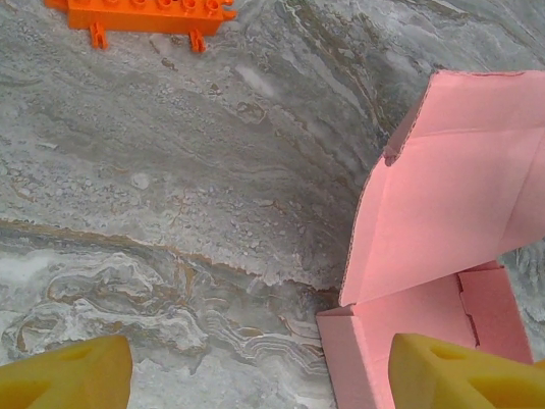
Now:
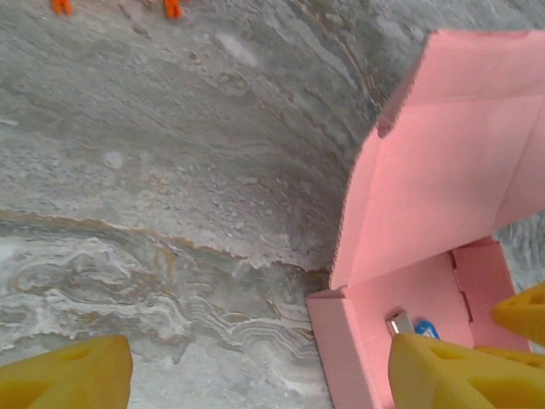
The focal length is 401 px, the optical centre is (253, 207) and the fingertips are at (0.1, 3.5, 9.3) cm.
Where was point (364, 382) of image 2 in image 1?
[371, 398]
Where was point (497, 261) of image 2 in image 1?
[503, 286]
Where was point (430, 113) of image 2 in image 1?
[435, 143]
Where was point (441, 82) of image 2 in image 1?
[444, 116]
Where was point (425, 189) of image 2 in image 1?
[431, 214]
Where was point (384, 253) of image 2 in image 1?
[392, 273]
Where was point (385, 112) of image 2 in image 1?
[391, 143]
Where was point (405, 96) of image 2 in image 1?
[410, 128]
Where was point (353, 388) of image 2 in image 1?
[361, 403]
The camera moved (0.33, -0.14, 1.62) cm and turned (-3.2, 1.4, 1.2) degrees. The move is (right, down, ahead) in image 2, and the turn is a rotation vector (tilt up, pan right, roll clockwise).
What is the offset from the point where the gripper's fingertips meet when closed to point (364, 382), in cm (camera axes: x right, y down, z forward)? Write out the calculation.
In image 1: (371, 398)
Lens distortion: small
Without the rotation = (371, 398) rotated by (3.2, -1.4, -1.2) degrees = (361, 368)
Parallax in y = 368 - 382 = -14 px
Pixels from centre = 368 - 207 = 161 px
Depth = (focal length · move down - pixels from centre · move ahead) / parallax = (401 · (-0.14) - 161 · 1.62) / (-14) = (-56.14 - 260.82) / (-14) = -316.96 / (-14) = 22.6 cm
Right of the camera = (x - centre x) · depth / focal length = (364 - 253) · 22.6 / 401 = 6.3 cm
Down from the camera = (y - centre y) · depth / focal length = (382 - 207) · 22.6 / 401 = 9.9 cm
Offset = (right, down, depth) - fingertips = (6.3, 9.9, 22.6) - (0.1, 3.5, 9.3) = (6.2, 6.4, 13.3) cm
Between the fingers? no
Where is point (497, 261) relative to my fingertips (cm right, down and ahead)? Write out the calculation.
In image 1: (503, 286)
Lens distortion: small
Without the rotation = (503, 286) rotated by (3.2, -1.4, -1.2) degrees = (489, 257)
Parallax in x = 489 - 497 = -8 px, too small to triangulate
Depth ≈ 29.4 cm
Right of the camera ≈ 18.1 cm
Down from the camera ≈ 4.0 cm
Offset = (right, down, depth) - fingertips = (18.1, 4.0, 29.4) - (0.1, 3.5, 9.3) = (18.0, 0.5, 20.1) cm
Between the fingers? no
